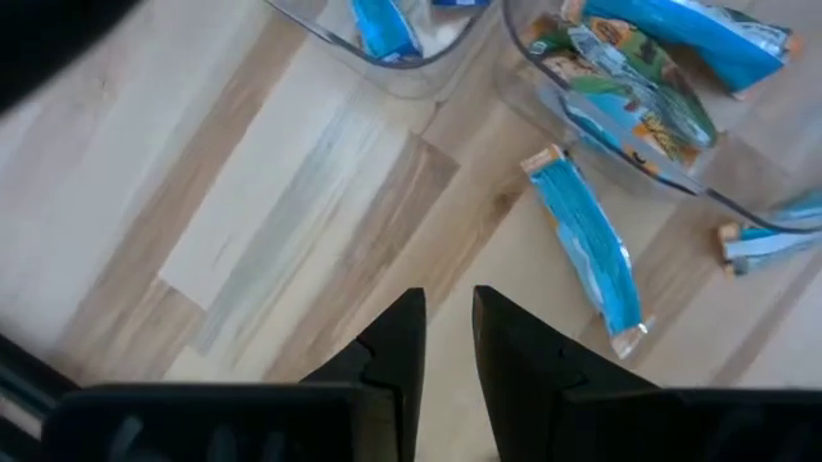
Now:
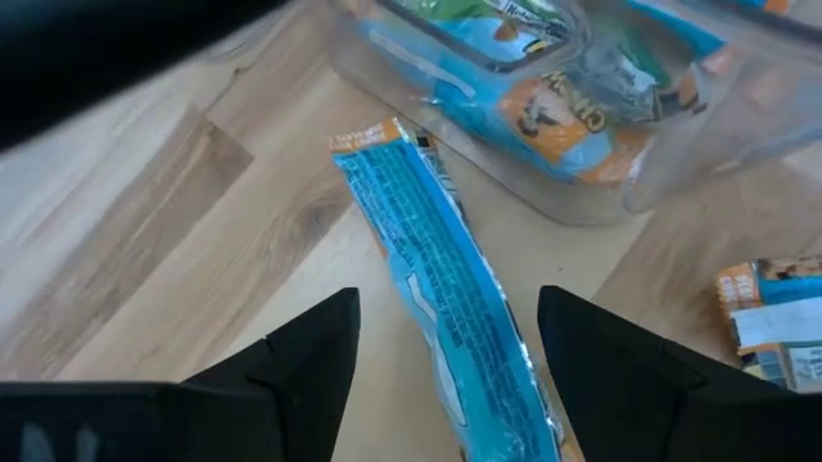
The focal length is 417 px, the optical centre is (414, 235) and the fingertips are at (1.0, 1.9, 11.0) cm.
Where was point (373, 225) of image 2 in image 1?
[552, 211]
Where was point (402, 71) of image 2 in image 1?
[552, 107]
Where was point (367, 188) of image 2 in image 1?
[550, 193]
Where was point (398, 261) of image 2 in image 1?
[567, 230]
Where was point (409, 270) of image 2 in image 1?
[573, 235]
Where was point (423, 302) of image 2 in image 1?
[581, 250]
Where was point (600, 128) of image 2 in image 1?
[676, 156]
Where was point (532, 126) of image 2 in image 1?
[642, 157]
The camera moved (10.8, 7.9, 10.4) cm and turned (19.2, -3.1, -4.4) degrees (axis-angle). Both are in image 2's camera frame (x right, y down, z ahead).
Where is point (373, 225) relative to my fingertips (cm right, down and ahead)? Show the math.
In image 1: (552, 211)
Lens distortion: small
Without the rotation = (552, 211) rotated by (-19.2, 3.1, 4.4) degrees = (580, 367)
Parallax in x = 580 − 373 = 207 px
Pixels from centre = 580 − 414 = 166 px
Depth = (focal length × move right − pixels from centre × move ahead) ÷ parallax = (417 × 10.8 − 166 × 10.4) ÷ 207 = (4503.6 − 1726.4) ÷ 207 = 2777.2 ÷ 207 = 13.4 cm
Right of the camera = (x − centre x) × depth ÷ focal length = (373 − 414) × 13.4 ÷ 417 = -1.3 cm
Down from the camera = (y − centre y) × depth ÷ focal length = (225 − 235) × 13.4 ÷ 417 = -0.3 cm
From the fingertips = (right, down, depth) − fingertips = (-1.3, -0.3, 13.4) − (1.0, 1.9, 11.0) = (-2.3, -2.2, 2.4) cm
Would the fingertips close on that exact spot? no
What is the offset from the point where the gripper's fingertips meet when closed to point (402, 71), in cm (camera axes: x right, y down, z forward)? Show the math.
In image 1: (552, 107)
Lens distortion: small
Without the rotation = (552, 107) rotated by (-19.2, 3.1, 4.4) degrees = (576, 261)
Parallax in y = 261 − 71 = 190 px
Pixels from centre = 261 − 235 = 26 px
Depth = (focal length × move down − pixels from centre × move ahead) ÷ parallax = (417 × 7.9 − 26 × 10.4) ÷ 190 = (3294.3 − 270.4) ÷ 190 = 3023.9 ÷ 190 = 15.9 cm
Right of the camera = (x − centre x) × depth ÷ focal length = (402 − 414) × 15.9 ÷ 417 = -0.5 cm
Down from the camera = (y − centre y) × depth ÷ focal length = (71 − 235) × 15.9 ÷ 417 = -6.3 cm
From the fingertips = (right, down, depth) − fingertips = (-0.5, -6.3, 15.9) − (1.0, 1.9, 11.0) = (-1.5, -8.2, 4.9) cm
Would the fingertips close on that exact spot? no
